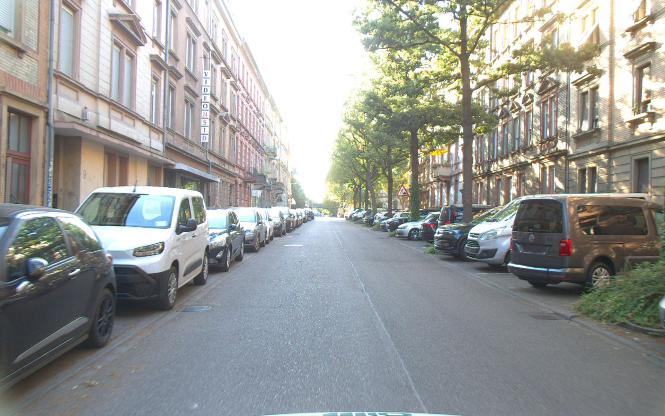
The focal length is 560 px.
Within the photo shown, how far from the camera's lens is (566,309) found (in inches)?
349

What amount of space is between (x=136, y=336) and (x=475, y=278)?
28.4ft

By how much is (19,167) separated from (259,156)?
51763mm

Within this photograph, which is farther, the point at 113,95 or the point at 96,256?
the point at 113,95

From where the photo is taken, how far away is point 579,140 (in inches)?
1055

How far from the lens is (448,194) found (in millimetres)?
56083

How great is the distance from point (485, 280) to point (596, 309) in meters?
4.64

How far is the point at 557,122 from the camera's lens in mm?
29378

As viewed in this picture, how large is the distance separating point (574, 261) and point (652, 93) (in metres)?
14.1

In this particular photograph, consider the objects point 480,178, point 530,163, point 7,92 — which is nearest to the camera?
point 7,92

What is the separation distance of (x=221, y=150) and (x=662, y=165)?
29.8 metres

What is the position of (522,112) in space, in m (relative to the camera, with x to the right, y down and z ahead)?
(11.57, -5.49, 35.14)

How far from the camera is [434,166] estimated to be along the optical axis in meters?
55.8

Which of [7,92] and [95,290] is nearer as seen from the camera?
[95,290]

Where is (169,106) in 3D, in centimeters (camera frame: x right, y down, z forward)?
(-825, -456, 2736)

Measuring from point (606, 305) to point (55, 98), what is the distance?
1469 cm

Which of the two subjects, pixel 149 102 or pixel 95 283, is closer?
pixel 95 283

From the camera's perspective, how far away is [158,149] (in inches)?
994

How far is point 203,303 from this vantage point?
900 cm

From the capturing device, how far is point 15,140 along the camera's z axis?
14272 millimetres

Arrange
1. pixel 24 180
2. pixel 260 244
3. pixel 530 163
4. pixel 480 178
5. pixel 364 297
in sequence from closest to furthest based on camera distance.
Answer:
pixel 364 297 < pixel 24 180 < pixel 260 244 < pixel 530 163 < pixel 480 178

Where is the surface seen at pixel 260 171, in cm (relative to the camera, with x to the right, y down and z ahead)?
(-847, -347, 6087)

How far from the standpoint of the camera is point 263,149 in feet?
225
